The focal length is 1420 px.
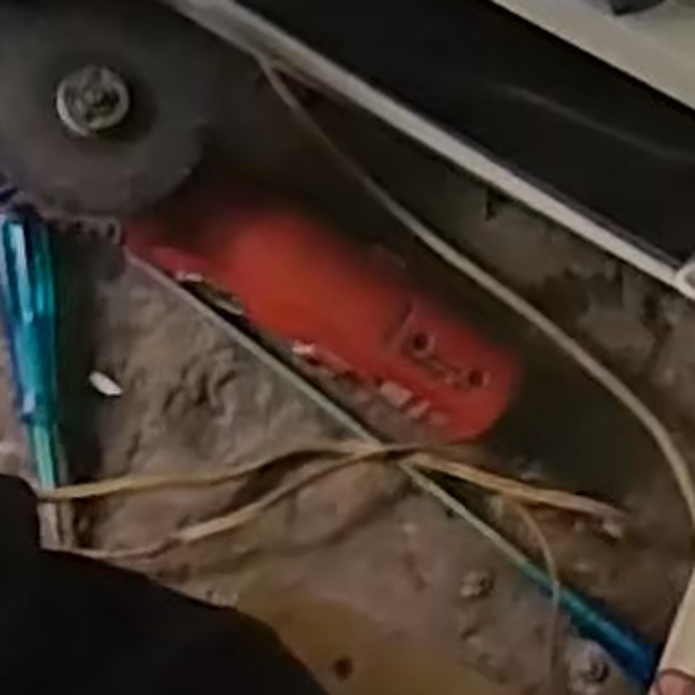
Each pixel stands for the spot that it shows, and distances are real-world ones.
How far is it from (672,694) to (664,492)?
0.123 m

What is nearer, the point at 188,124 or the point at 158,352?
the point at 188,124

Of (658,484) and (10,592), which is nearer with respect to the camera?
(10,592)

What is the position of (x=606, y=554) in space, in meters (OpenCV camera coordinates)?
(0.135, 0.108, 0.733)

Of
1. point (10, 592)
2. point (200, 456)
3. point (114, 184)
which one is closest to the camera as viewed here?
point (10, 592)

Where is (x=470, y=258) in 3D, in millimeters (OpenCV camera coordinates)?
(64, -46, 746)

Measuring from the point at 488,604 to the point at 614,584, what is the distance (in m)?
0.068

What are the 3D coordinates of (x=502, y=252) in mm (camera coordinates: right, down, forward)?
(81, -49, 747)

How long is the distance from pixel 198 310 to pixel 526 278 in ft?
0.563

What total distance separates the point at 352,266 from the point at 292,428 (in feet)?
0.319

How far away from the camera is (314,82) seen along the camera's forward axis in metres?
0.736

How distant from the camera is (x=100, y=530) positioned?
71.1cm

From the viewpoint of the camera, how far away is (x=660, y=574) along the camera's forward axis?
732 millimetres

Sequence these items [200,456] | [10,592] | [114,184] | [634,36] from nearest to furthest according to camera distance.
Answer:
1. [10,592]
2. [634,36]
3. [114,184]
4. [200,456]

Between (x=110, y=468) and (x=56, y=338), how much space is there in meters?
0.070

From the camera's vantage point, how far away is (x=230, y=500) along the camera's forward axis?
72.3 cm

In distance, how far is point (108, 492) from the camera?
71.1cm

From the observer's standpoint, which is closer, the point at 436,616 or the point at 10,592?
the point at 10,592

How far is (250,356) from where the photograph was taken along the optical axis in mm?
730

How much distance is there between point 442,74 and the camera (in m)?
0.775

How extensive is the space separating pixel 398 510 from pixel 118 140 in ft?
0.765

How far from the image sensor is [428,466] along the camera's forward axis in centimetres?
72.2

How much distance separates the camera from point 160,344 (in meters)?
0.724
